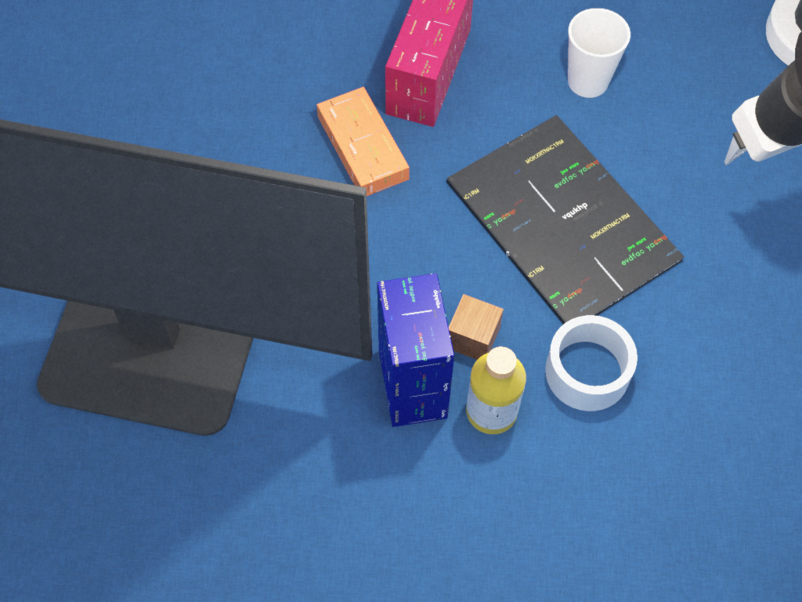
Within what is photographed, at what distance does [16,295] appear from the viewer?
1394mm

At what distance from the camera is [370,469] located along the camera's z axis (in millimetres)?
1299

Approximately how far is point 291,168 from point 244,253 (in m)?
0.41

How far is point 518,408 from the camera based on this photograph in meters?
1.30

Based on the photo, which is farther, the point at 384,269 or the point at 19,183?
the point at 384,269

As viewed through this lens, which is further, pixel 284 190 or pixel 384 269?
pixel 384 269

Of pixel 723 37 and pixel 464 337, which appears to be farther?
pixel 723 37

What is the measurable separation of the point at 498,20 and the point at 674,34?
23.2 centimetres

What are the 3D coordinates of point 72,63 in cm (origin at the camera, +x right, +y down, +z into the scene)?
(-42.4, -30.6, 154.8)

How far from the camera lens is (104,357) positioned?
134.7cm

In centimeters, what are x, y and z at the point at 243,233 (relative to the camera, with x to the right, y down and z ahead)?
(-13.9, -5.9, 105.7)

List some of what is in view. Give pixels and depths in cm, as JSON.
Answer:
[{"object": "box", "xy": [426, 58], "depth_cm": 143.4}, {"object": "cup", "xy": [597, 40], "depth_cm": 151.1}]

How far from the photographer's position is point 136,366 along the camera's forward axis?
1342 mm

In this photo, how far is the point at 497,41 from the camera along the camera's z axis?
1568mm

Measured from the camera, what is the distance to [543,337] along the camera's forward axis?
1.37m

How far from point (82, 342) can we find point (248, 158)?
0.31 meters

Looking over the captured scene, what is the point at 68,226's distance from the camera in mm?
1118

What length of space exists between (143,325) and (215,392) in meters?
0.11
